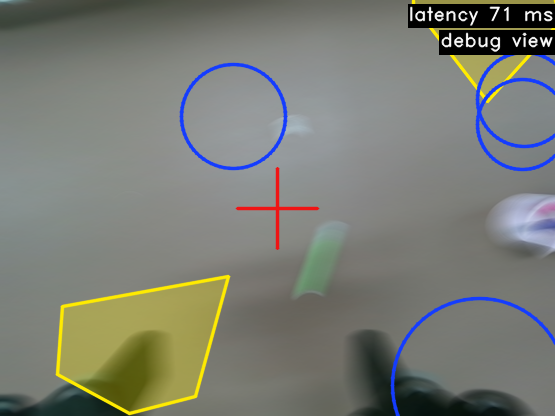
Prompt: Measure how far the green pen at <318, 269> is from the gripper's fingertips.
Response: 16.4 inches from the fingertips.

